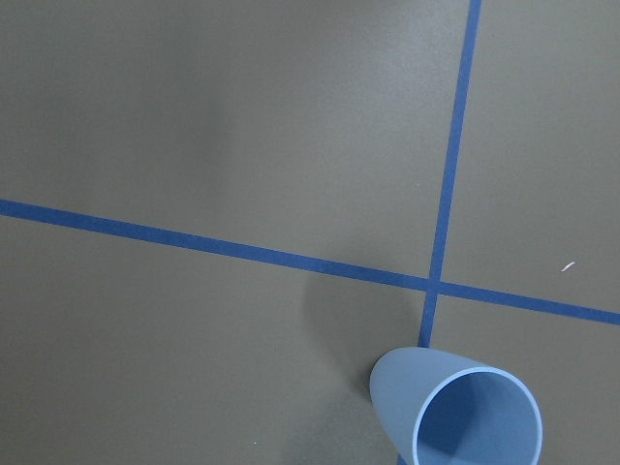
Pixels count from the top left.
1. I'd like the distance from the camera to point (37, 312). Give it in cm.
Approx. 29.5 cm
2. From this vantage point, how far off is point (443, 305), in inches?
Approx. 14.0 in
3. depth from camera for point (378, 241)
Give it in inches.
Approx. 13.6 in
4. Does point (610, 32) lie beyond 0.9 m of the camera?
No
